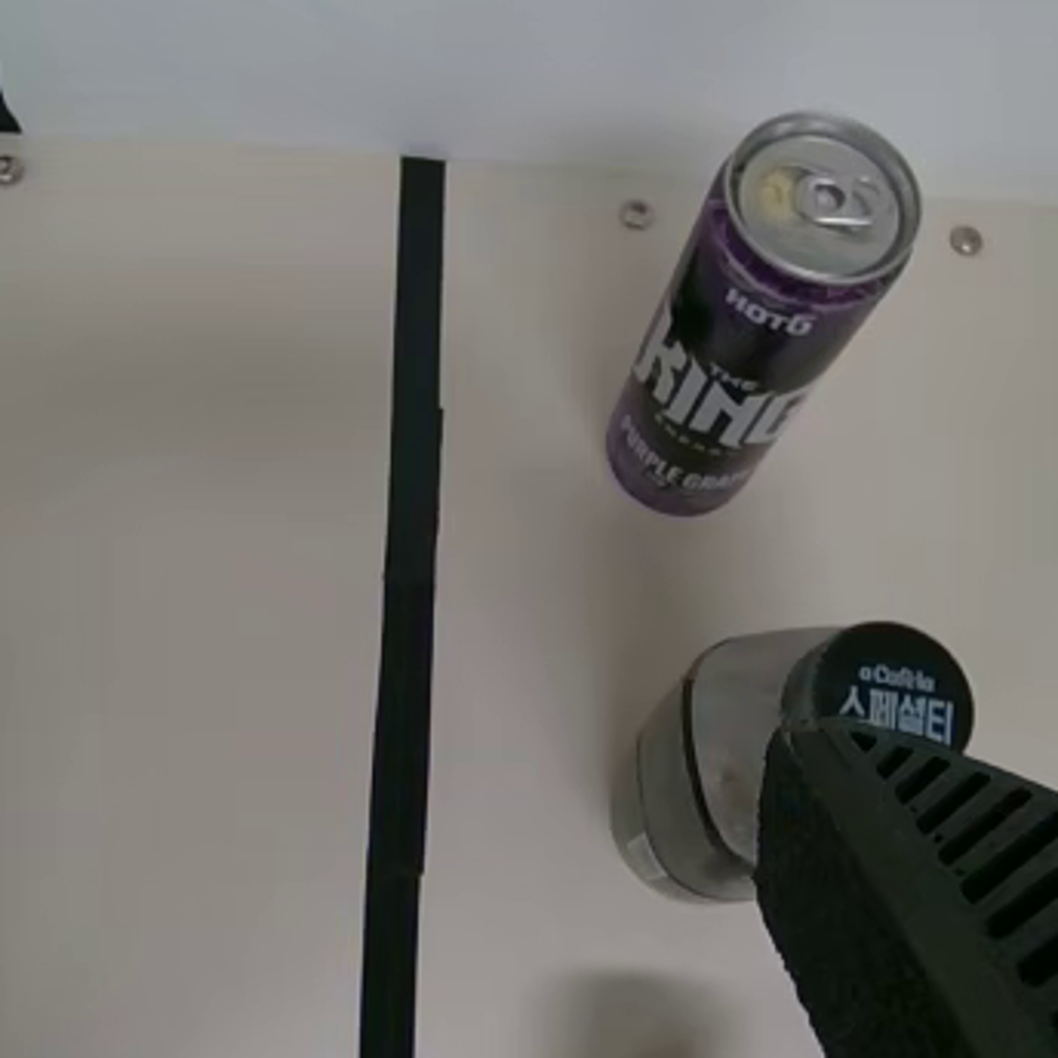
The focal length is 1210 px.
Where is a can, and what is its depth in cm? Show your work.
Position in the image: (807, 229)
Edge pixels: (680, 259), (826, 367)
Apparent size = √((826 − 680)² + (367 − 259)²) = 182 px
Real size ≈ 5.3 cm
Distance = focal length × real size / apparent size = 1210 × 5.3 / 182 = 35.2 cm
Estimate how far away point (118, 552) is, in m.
0.44
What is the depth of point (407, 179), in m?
0.49
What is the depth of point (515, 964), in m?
0.41
